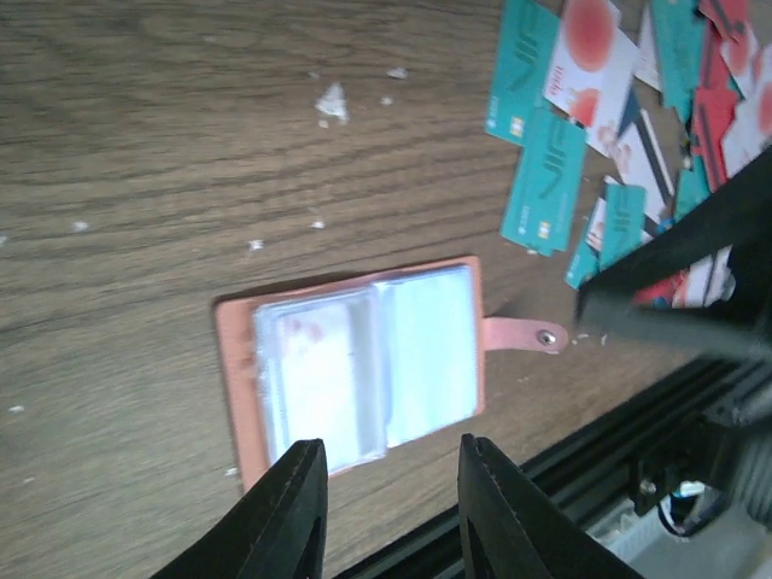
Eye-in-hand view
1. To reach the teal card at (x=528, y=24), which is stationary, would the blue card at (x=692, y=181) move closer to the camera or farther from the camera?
Closer
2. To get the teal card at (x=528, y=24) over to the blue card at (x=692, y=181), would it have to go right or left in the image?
Right
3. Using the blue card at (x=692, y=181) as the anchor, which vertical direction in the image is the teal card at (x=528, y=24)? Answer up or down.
Up
